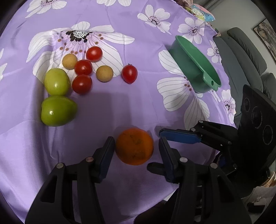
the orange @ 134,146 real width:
4.0cm.
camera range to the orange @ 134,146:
9.9cm.
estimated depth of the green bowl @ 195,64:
19.3cm.
